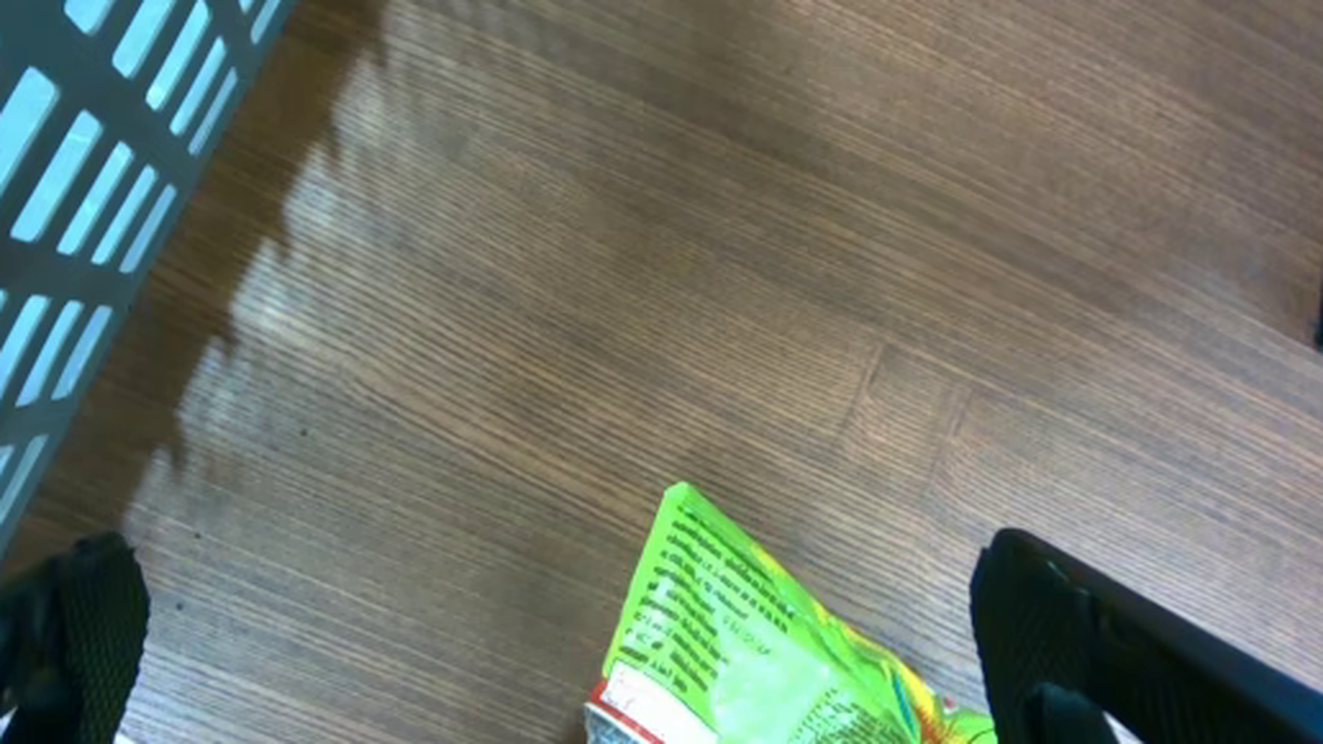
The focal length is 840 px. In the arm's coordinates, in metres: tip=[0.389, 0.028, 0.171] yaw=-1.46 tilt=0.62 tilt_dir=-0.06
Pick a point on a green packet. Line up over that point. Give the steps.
Green packet: pixel (734, 665)
Spot straight below the gripper: (495, 474)
Error right in the image ≈ 0.072 m
Error up in the image ≈ -0.055 m
Image right, in the arm's axes = (cos(yaw), sin(yaw)) = (cos(-1.46), sin(-1.46)) = (0.111, -0.994)
Image up, in the arm's axes = (-sin(yaw), cos(yaw)) = (0.994, 0.111)
Move = error right · image right + error up · image up = 0.072 · (0.111, -0.994) + (-0.055) · (0.994, 0.111) = (-0.047, -0.078) m
Goal = tip + move = (0.389, 0.028) + (-0.047, -0.078) = (0.342, -0.050) m
Distance to move = √((-0.047)² + (-0.078)²) = 0.091 m
Lined up before moving (within 0.02 m)? 0.091 ≥ 0.02, so no
